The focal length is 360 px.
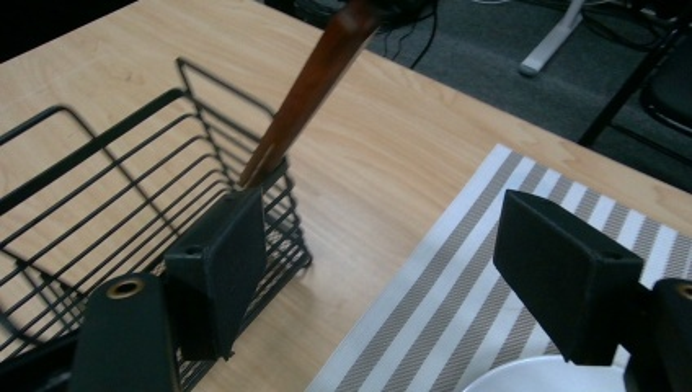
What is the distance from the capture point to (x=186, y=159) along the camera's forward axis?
32.3cm

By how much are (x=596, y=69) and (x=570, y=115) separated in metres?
0.309

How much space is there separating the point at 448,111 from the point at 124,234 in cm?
30.8

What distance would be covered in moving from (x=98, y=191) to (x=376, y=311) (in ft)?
0.834

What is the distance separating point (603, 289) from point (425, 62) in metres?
1.451

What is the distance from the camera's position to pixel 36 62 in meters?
0.407

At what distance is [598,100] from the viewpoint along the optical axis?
125.3 cm

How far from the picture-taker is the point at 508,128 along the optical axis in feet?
1.116

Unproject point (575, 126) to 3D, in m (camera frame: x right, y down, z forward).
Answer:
(0.771, -0.231, 1.181)

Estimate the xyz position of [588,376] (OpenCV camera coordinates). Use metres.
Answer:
(0.141, 0.105, 0.204)

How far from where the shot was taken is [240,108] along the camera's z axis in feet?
1.182

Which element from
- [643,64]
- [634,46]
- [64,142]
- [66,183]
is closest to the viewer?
[66,183]

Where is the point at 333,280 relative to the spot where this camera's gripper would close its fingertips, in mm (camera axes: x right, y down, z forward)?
(-17, 54, 144)

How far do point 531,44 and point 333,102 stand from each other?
4.685 feet

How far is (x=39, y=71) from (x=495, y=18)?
5.462 feet

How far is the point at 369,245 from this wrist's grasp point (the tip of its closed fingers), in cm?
16.2

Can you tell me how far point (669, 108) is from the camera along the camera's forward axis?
2.042 feet

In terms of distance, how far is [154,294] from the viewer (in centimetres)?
6.1

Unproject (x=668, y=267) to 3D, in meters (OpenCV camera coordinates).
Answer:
(0.237, 0.052, 0.258)

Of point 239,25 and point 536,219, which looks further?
point 239,25

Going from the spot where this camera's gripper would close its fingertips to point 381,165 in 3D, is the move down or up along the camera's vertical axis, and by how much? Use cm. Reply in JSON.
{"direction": "up", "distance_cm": 3.3}

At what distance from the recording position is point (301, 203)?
11.55 inches

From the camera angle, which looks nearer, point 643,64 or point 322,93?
point 322,93

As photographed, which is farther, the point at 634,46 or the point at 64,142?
the point at 634,46

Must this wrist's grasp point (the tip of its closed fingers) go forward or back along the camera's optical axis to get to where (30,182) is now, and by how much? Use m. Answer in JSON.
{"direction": "forward", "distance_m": 0.033}

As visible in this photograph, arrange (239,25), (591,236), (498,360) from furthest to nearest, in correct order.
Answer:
(239,25) > (498,360) > (591,236)

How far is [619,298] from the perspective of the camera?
0.220 ft
